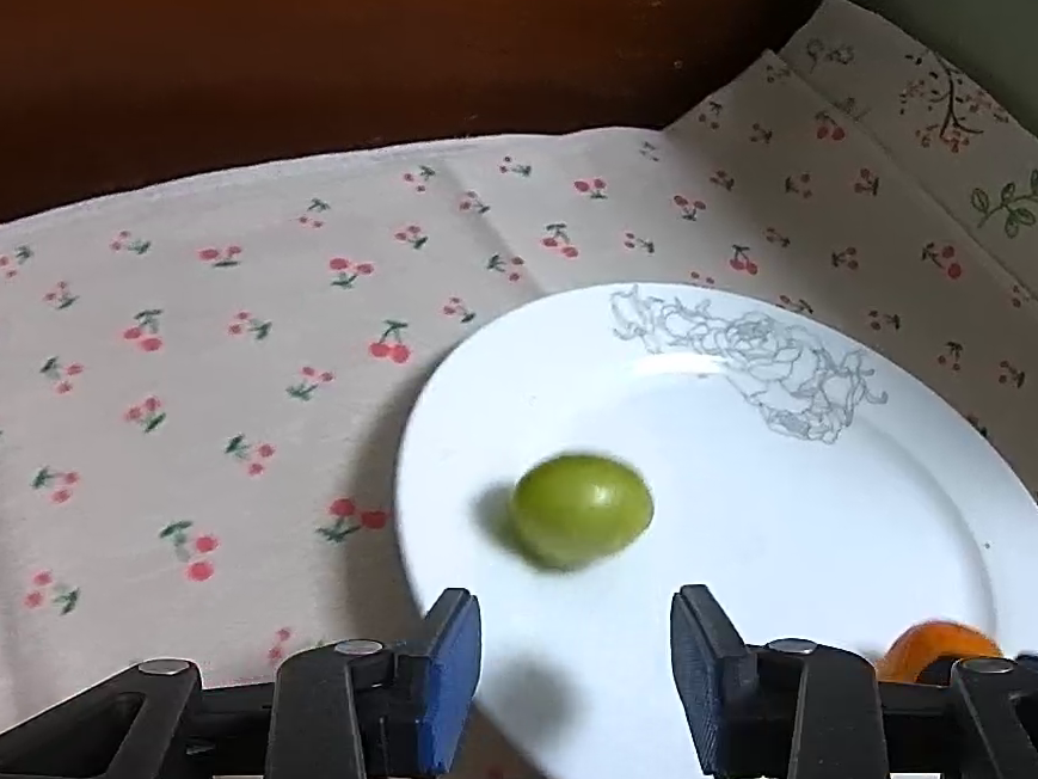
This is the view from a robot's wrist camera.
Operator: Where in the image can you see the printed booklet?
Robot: printed booklet not visible
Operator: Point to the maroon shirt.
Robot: no maroon shirt visible
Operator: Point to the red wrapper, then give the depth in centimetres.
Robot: not in frame
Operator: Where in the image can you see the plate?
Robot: (818, 476)
